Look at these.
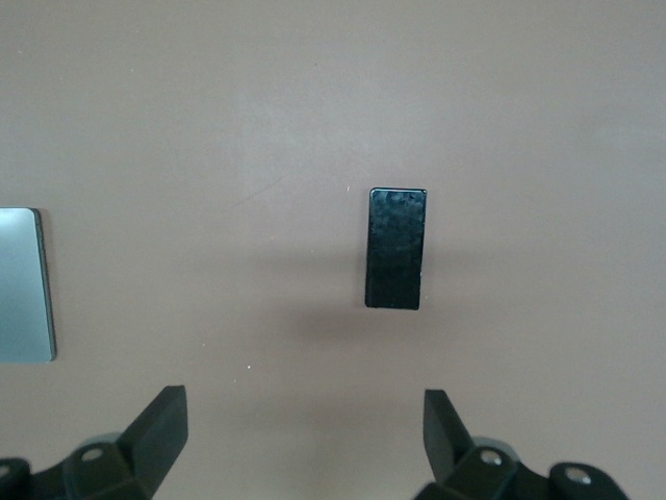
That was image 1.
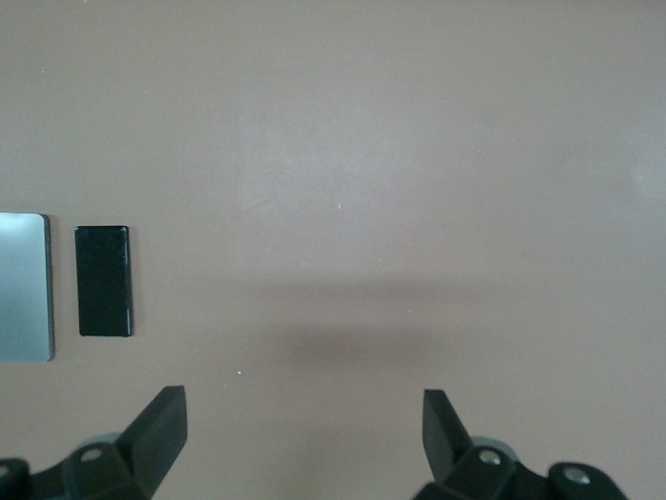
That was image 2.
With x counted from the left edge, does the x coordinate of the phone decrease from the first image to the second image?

Yes.

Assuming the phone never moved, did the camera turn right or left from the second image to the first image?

Left.

